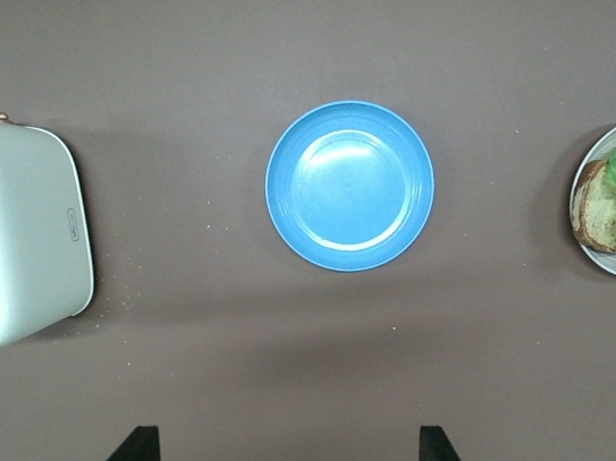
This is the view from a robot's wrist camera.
Moving left or right — which one takes the gripper toward the toaster? Return JSON.
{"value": "left"}

is the blue plate at (x=349, y=181) within 0.5 m of the gripper fingertips, measured straight-line? Return JSON.
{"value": true}

Does a forward translation of 0.6 m leave the gripper's fingertips short of the point level with the toaster? Return JSON.
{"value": false}

